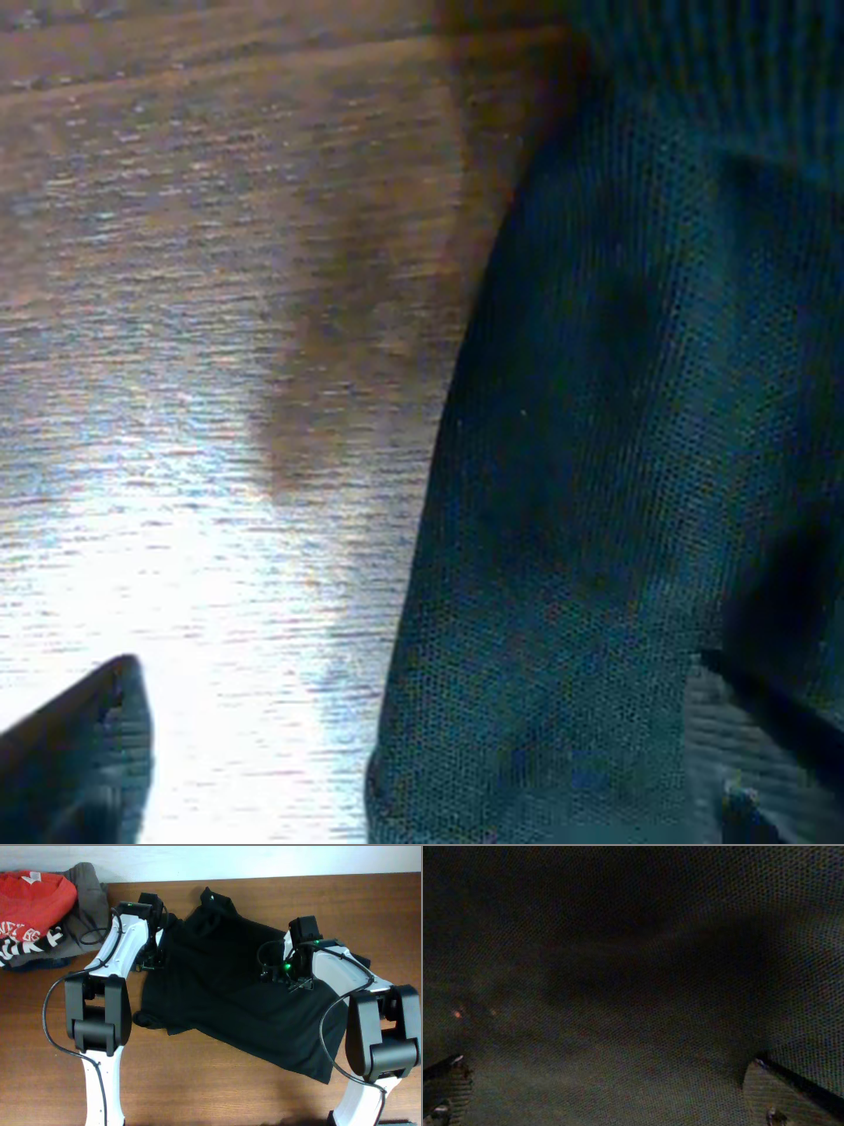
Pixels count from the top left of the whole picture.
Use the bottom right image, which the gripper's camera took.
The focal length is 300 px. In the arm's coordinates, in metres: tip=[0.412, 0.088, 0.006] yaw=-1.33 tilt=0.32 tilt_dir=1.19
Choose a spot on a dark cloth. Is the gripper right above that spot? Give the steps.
Dark cloth: at (611, 936)
Spot straight below the gripper: (617, 1050)
Offset right in the picture ~ -0.003 m
Offset up in the picture ~ 0.042 m
Picture right, in the arm's axes = (cos(yaw), sin(yaw)) = (cos(-1.33), sin(-1.33)) = (0.238, -0.971)
Picture up, in the arm's axes = (-sin(yaw), cos(yaw)) = (0.971, 0.238)
Move = offset right * picture right + offset up * picture up = -0.003 * (0.238, -0.971) + 0.042 * (0.971, 0.238) = (0.040, 0.013) m
New position = tip + move = (0.412, 0.088) + (0.040, 0.013) = (0.452, 0.101) m
Distance to move = sqrt(0.040**2 + 0.013**2) = 0.042 m
Lined up (within 0.02 m)? 0.042 >= 0.02, so no
